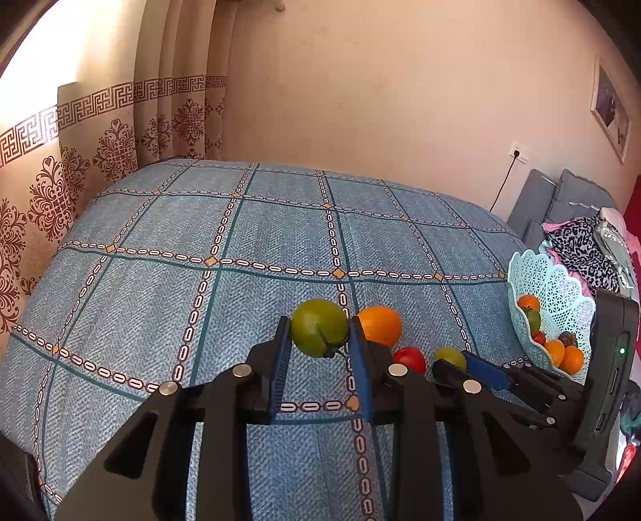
Measured from the camera, the point at (161,287) is nineteen centimetres away.
The picture puts the point at (132,214) at a depth of twenty-five centimetres.
Measured from the camera, the point at (217,247) is twenty-four centimetres away.
Looking through the camera, the point at (511,184) is about one hundred eleven centimetres away.
The direct distance between the point at (217,247) and the point at (143,241) works out to nine centimetres.
Of the point at (143,241) and the point at (160,312), the shallower in depth is the point at (160,312).
From the lens, the point at (306,116) is about ninety-three centimetres away.
